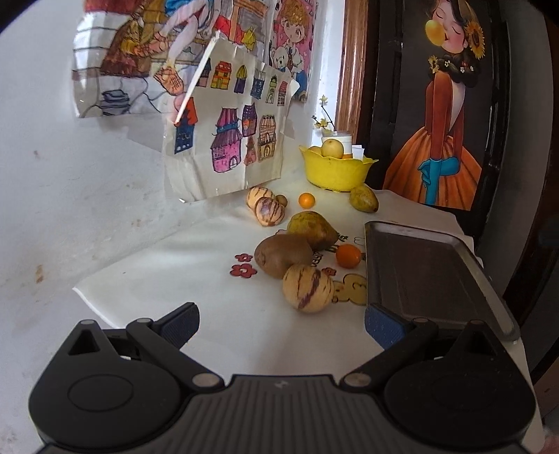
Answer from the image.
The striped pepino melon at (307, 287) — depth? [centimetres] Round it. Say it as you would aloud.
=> Twenty-two centimetres
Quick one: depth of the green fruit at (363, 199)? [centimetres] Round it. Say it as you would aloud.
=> Fifty-two centimetres
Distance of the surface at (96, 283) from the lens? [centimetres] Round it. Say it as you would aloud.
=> Twenty-two centimetres
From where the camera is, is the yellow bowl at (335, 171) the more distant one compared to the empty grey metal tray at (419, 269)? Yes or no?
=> Yes
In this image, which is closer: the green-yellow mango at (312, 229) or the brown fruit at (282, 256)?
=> The brown fruit
